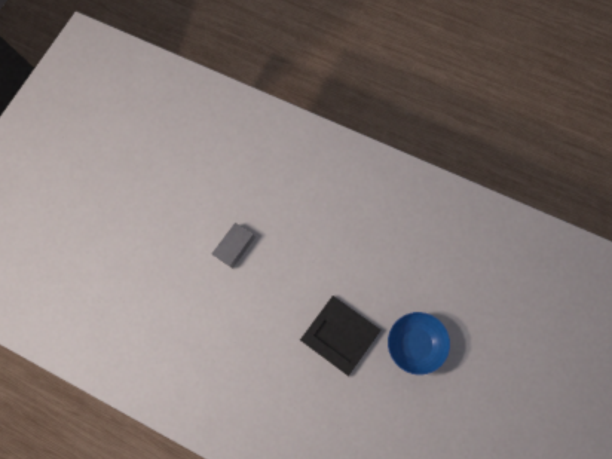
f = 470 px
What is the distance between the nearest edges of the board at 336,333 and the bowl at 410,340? Approx. 20 mm.
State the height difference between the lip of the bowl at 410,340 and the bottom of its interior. Approx. 28 mm.
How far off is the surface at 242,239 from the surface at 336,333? Approx. 231 mm.
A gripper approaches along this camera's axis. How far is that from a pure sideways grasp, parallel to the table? Approx. 70°.
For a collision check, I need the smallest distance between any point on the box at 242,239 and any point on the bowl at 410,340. Approx. 289 mm.
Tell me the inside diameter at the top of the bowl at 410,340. Approx. 98 mm.
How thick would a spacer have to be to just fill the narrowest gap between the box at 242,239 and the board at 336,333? Approx. 173 mm.
